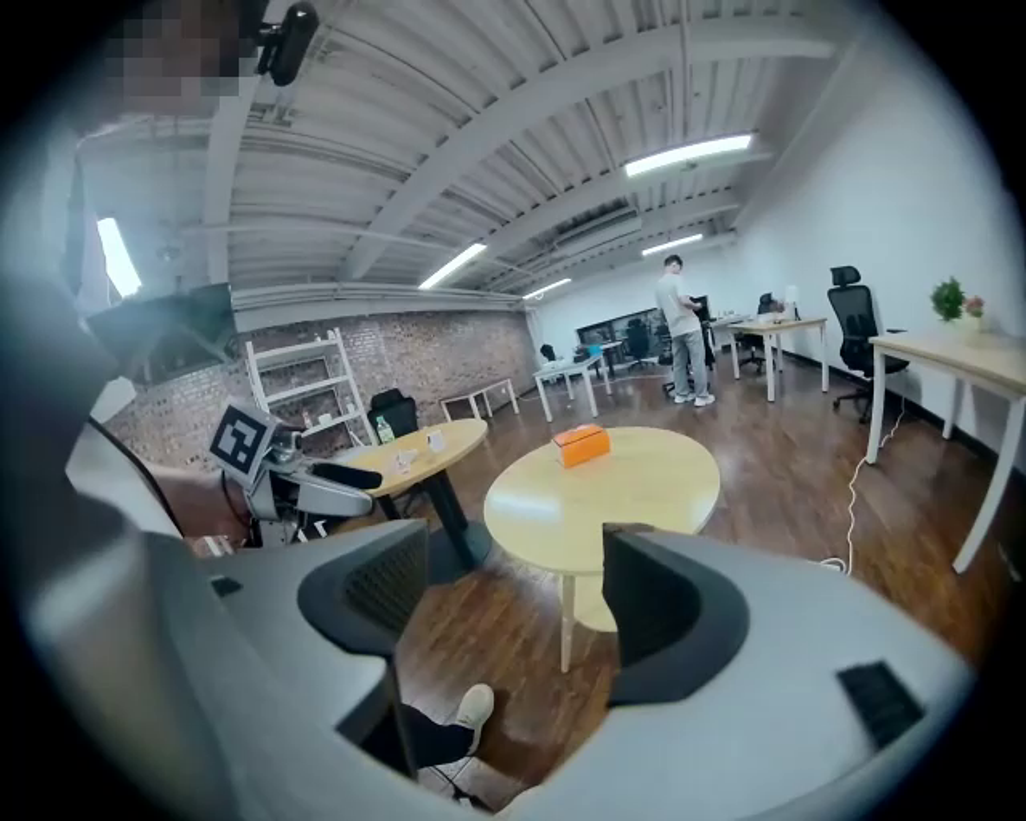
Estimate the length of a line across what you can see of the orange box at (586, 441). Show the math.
Actual size ≈ 14.5 cm
Endpoints: (560, 453), (606, 433)
Size in pixels = sqrt((606 - 560)^2 + (453 - 433)^2) = 50 px
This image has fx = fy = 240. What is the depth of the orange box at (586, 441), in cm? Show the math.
Depth = focal length * actual size / size in pixels = 240 * 14.5 / 50 = 69.6 cm
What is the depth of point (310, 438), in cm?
240.2
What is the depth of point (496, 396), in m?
5.422
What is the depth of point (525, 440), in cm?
308.3
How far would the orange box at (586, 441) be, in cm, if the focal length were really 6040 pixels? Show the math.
Depth = focal length * actual size / size in pixels = 6040 * 14.5 / 50 = 1751.6 cm
